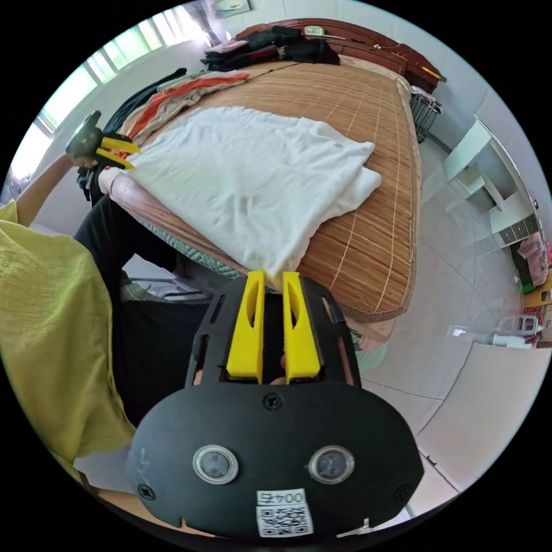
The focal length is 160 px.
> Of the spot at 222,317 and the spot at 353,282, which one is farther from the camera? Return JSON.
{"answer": "spot at 353,282"}
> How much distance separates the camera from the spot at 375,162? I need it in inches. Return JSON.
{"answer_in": 10.9}
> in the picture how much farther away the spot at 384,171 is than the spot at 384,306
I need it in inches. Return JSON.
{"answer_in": 2.7}
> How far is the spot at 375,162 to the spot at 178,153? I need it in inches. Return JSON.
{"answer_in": 19.5}
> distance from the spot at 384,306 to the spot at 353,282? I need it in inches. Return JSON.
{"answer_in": 2.4}
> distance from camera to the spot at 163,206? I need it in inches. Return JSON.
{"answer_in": 10.1}
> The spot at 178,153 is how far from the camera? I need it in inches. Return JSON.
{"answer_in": 11.5}
